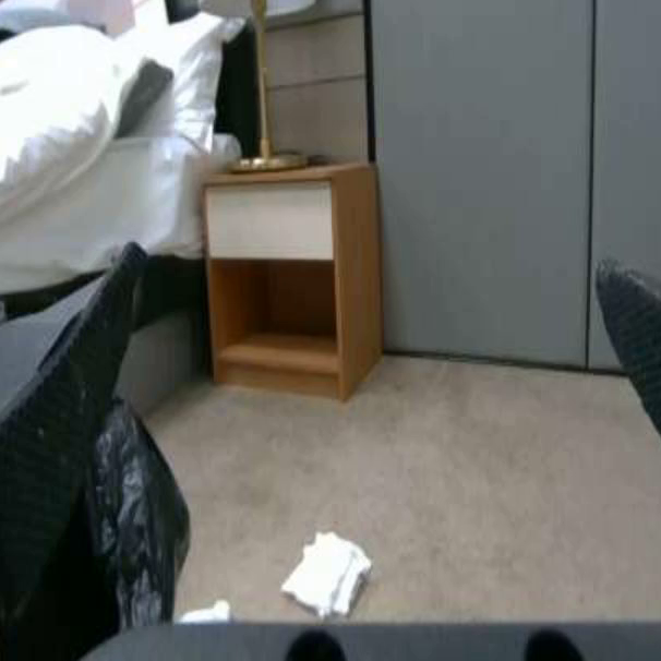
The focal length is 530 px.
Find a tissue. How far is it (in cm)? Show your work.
Location: (327, 573)
Edge pixels: (308, 610), (349, 541)
Size in the image = √((349 - 308)² + (610 - 541)²) = 80 px
True size ≈ 10.8 cm
Distance = focal length × true size / size in the image = 530 × 10.8 / 80 = 71.5 cm
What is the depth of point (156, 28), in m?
1.513
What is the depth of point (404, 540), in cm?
82.2
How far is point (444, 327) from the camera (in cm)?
147.8
